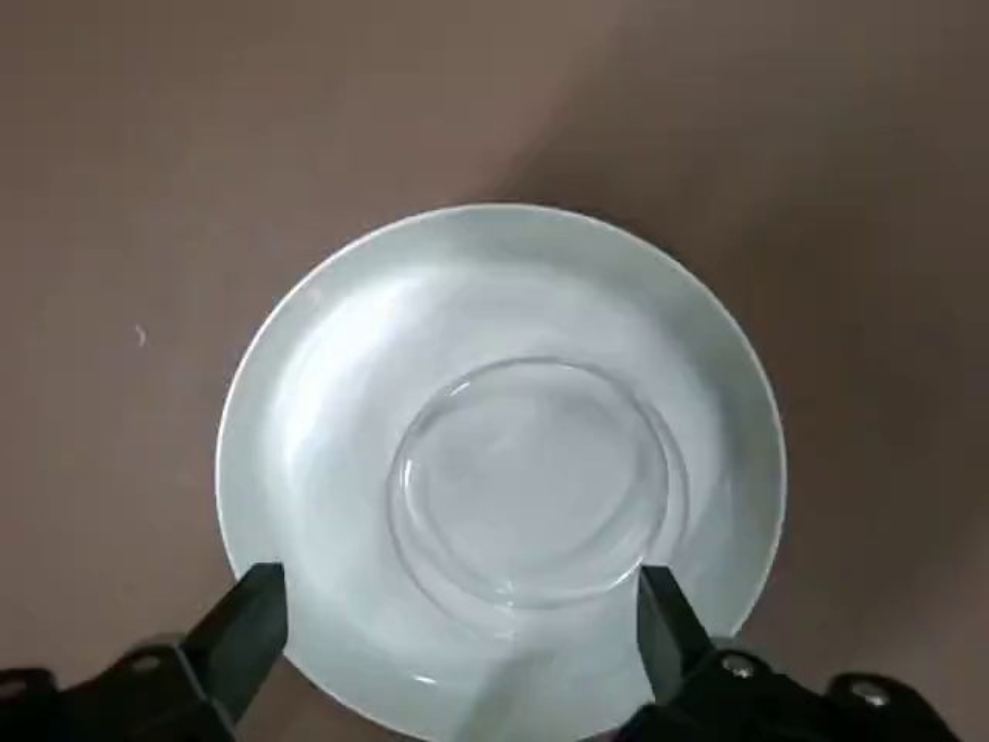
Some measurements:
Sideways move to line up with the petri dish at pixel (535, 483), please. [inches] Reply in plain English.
For the petri dish at pixel (535, 483): 0.8 inches right.
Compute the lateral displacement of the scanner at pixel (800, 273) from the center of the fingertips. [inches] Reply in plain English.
I can't tell, because I don't see any scanner.
